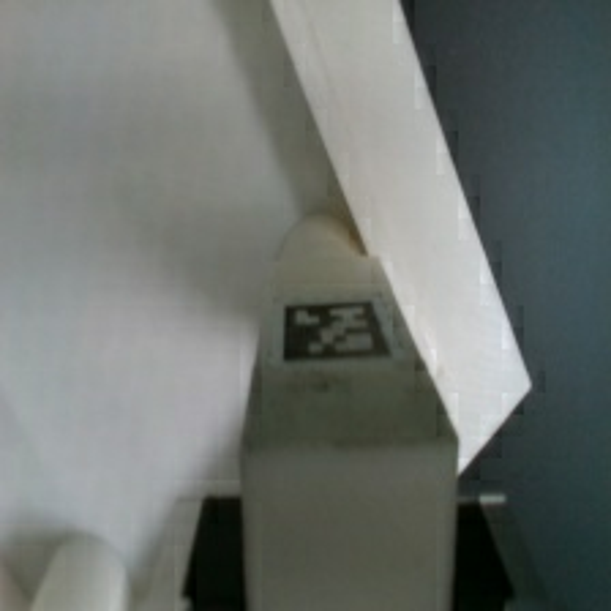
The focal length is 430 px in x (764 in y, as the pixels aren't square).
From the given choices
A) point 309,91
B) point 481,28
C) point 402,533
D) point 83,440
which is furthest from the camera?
point 83,440

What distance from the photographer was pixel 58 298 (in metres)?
0.15

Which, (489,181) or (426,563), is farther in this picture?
(489,181)

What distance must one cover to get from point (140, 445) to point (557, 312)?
155 millimetres

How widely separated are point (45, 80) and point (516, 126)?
0.502ft

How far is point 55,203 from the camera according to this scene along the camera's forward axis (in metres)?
0.14

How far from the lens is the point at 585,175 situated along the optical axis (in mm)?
148

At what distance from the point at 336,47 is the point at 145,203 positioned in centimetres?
7.2

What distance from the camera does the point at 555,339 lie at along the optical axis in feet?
0.52

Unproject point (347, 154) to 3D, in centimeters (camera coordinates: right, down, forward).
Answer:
(1.0, -2.2, 11.7)

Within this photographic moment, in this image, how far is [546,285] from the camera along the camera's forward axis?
15.5 cm

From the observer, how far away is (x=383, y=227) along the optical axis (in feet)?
0.40

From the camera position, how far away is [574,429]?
16.6 cm

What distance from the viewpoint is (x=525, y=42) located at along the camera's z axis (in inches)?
5.49

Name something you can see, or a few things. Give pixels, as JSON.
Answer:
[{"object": "leg", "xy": [345, 410]}]

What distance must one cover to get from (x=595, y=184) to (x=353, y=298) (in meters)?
0.11

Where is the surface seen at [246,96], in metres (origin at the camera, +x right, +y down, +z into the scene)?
(-0.020, -0.037, 0.138)

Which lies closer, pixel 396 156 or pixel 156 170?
pixel 396 156
